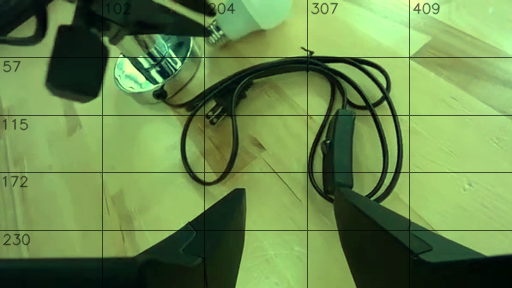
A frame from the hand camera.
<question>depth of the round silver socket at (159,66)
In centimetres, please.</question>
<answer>27.5</answer>
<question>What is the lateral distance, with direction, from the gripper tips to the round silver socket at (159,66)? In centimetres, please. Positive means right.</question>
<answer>-12.3</answer>
